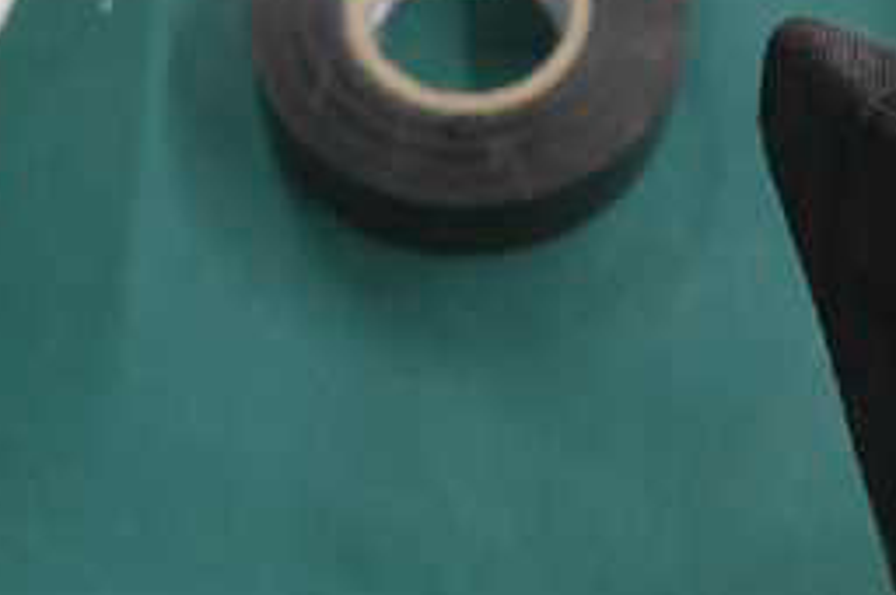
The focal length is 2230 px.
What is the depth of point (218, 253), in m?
0.335
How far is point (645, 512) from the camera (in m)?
0.315
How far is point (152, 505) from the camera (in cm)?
31.7
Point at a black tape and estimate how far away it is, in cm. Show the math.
Location: (498, 176)
Endpoints: (253, 35), (684, 35)
Apparent size = 684 - 253 = 431 px
True size: about 6.4 cm
Depth = focal length * true size / apparent size = 2230 * 6.4 / 431 = 33.1 cm
